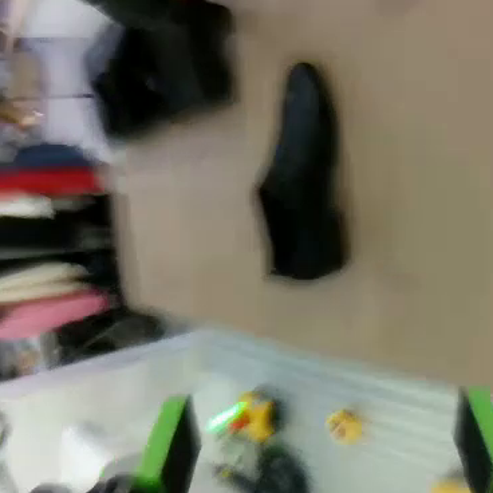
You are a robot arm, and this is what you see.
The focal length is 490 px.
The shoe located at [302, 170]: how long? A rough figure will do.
Maybe 26 cm.
